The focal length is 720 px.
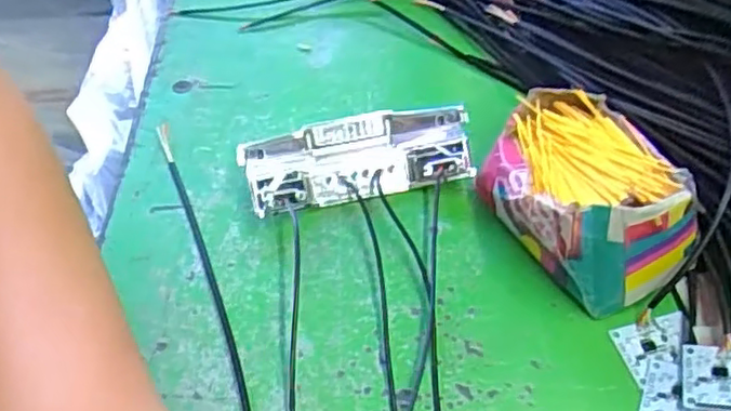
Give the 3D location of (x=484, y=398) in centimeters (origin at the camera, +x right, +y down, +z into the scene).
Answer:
(4.3, 6.9, 26.0)

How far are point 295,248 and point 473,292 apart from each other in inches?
2.97

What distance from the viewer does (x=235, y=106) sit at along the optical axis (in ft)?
1.18

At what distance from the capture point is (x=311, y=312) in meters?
0.28

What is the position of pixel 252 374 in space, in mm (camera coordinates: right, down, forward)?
(-42, 62, 266)

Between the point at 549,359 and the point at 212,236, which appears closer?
the point at 549,359

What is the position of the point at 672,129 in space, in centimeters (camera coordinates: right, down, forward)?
(13.1, -3.3, 30.9)

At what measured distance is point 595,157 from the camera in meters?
0.29

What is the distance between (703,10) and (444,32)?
12.5 cm

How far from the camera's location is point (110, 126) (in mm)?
361

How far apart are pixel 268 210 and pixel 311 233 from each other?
0.068 feet

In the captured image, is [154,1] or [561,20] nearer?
[561,20]

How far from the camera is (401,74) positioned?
0.37 meters

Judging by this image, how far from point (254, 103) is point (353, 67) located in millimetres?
54

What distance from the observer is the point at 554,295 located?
290mm

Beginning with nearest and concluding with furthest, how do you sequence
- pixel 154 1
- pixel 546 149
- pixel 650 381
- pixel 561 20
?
1. pixel 650 381
2. pixel 546 149
3. pixel 561 20
4. pixel 154 1

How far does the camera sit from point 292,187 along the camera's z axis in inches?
12.04

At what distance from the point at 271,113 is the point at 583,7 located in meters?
0.16

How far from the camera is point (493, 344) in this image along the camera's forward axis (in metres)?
0.27

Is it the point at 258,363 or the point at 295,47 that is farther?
the point at 295,47

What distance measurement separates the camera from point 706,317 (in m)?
0.27

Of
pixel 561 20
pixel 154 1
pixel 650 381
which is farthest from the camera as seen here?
pixel 154 1

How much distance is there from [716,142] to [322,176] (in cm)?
16.3
